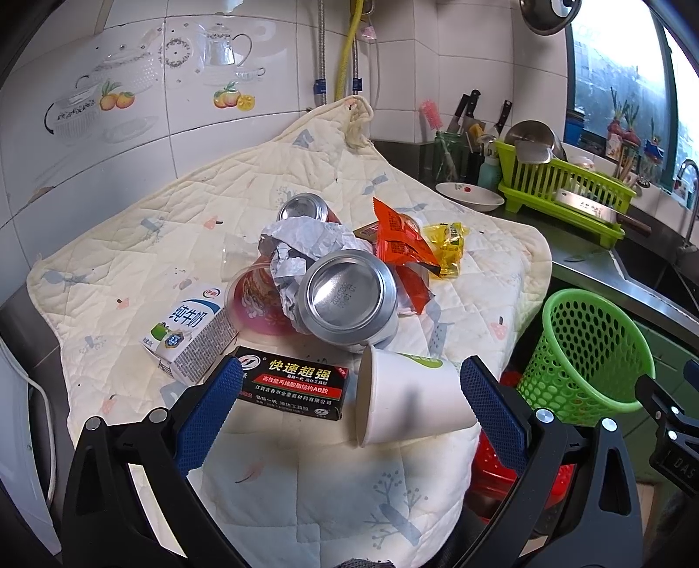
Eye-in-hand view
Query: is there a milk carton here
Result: yes
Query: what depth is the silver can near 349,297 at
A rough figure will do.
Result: around 17 centimeters
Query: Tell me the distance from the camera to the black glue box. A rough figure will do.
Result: around 21 centimeters
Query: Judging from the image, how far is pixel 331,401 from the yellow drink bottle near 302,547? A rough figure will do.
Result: This image doesn't seem to have a yellow drink bottle in it.
